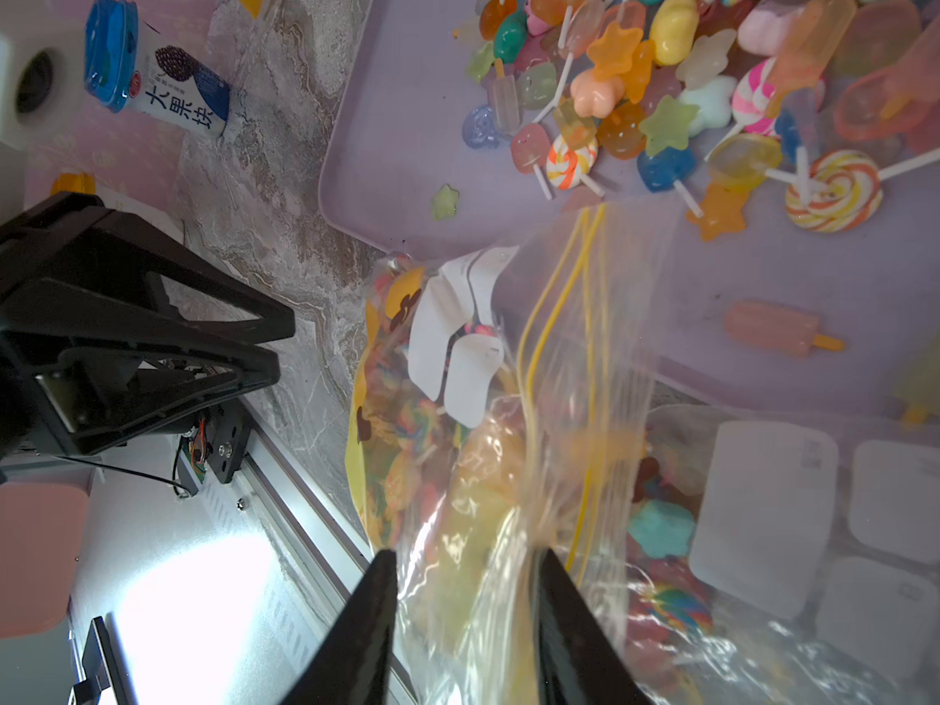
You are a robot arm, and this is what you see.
Before grasping the lilac tray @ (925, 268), what lateral and vertical alignment move is needed?
A: 6.0 inches to the left, 2.0 inches up B: 6.0 inches to the right, 2.0 inches down C: 6.0 inches to the right, 2.0 inches up D: 6.0 inches to the left, 2.0 inches down
C

After a 1.7 inches push forward along its pointing axis, is the end effector still shy of the lilac tray?
A: No B: Yes
B

Give the horizontal offset in the image from the fingertips to the ziploc bag @ (843, 586).
A: 4.1 inches to the right B: 4.1 inches to the left
A

what's the forward distance to the ziploc bag @ (843, 586) from the fingertips along the approach axis
0.3 inches

